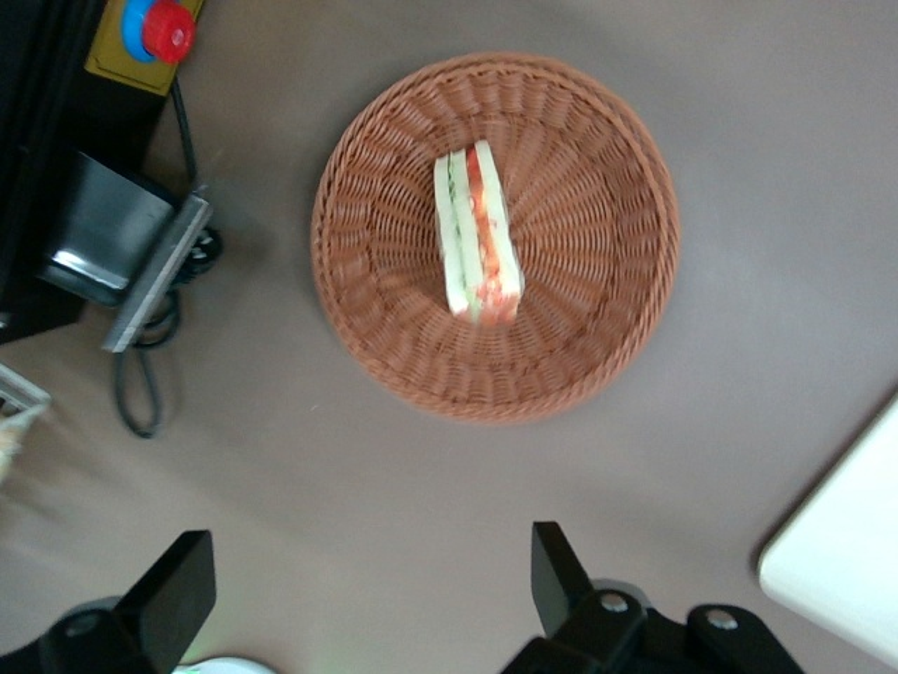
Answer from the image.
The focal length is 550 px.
Please work out how wide the basket is. Reply in plain English.
=> Somewhere near 29.4 cm.
Calculate the distance from the basket at [369, 332] to the sandwich at [477, 232]. Reply in plain English.
=> It's about 14.2 cm.
the depth at the sandwich? Reply in plain English.
=> Estimated at 39.5 cm.
